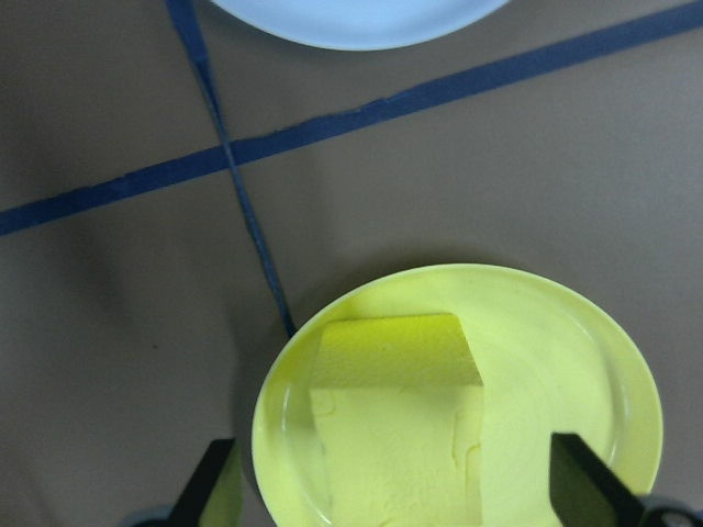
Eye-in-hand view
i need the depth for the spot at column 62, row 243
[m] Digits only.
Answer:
0.238
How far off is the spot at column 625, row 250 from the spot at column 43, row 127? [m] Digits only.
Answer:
0.264
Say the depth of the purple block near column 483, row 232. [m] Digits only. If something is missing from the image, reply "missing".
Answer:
missing
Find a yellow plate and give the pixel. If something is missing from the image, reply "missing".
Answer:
column 572, row 373
